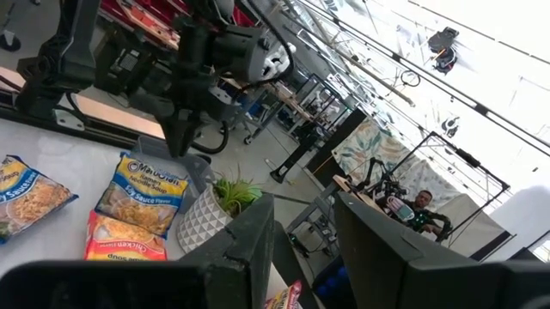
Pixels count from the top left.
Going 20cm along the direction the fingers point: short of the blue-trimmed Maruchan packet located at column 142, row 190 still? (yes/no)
yes

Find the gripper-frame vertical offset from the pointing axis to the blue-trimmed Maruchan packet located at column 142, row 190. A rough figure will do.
17cm down

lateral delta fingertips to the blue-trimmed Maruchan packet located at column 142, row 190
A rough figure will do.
24cm to the left

